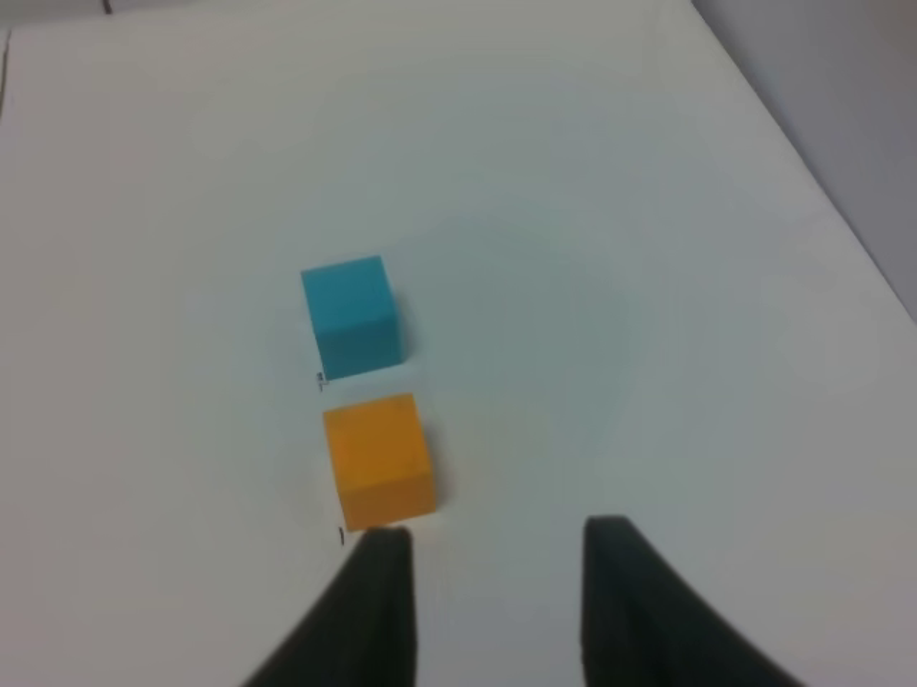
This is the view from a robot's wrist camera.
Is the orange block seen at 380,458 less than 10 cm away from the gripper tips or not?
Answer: No.
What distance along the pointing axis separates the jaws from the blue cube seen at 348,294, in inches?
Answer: 12 in.
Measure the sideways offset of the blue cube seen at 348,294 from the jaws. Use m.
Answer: 0.05 m left.
